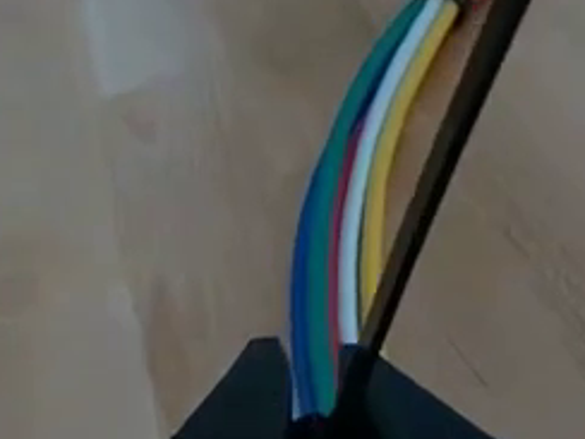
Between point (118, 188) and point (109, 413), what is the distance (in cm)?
7.1

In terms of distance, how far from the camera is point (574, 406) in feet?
0.516

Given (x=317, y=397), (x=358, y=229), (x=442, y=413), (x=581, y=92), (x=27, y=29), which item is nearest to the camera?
(x=442, y=413)

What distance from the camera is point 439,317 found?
17.5 cm

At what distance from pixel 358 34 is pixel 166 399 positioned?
12.9 cm

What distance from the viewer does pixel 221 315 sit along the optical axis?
187 mm

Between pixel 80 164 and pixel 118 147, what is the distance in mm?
13

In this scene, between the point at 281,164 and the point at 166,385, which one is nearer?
the point at 166,385

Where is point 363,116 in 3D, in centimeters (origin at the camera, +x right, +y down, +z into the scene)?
(1.7, -2.5, 19.6)

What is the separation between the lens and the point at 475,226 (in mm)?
189

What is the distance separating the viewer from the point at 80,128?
243 mm

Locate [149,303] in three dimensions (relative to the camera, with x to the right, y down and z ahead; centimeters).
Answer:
(-3.6, 2.1, 19.4)

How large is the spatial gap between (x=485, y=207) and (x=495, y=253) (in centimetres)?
1.4

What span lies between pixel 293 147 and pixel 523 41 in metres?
0.072

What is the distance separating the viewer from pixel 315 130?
22.1cm

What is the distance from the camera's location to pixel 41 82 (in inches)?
10.31

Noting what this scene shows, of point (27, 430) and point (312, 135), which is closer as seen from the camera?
point (27, 430)

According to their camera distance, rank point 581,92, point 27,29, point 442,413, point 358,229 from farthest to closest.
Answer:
point 27,29 > point 581,92 > point 358,229 > point 442,413

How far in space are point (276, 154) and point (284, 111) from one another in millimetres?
17

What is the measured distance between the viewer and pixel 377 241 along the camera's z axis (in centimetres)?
17.6

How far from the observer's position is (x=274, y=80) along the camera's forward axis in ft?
0.780

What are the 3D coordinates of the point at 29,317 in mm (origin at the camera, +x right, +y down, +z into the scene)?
(-69, 26, 198)

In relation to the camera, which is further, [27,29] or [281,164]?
[27,29]
